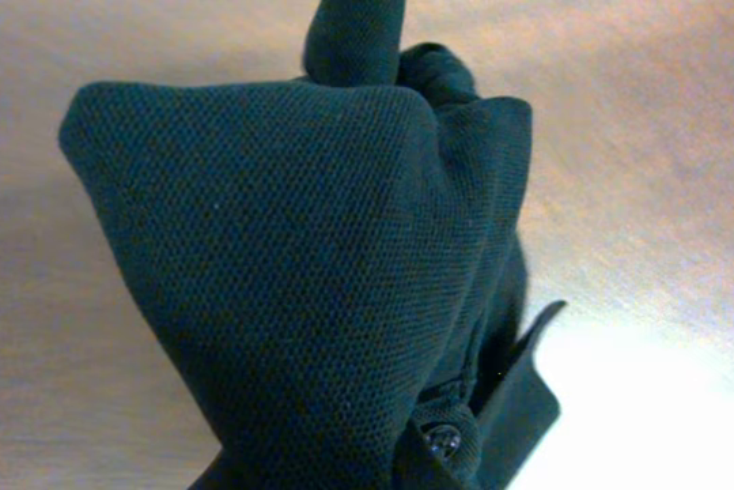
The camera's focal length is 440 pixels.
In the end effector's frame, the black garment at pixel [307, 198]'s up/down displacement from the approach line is 4.7 centimetres up.
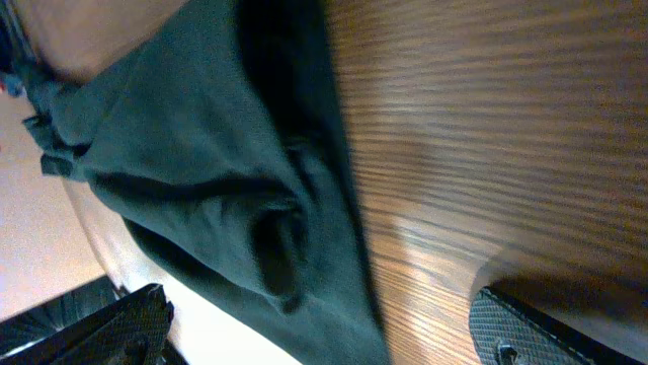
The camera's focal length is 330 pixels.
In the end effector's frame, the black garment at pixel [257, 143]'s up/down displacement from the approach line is 3.0 centimetres up.
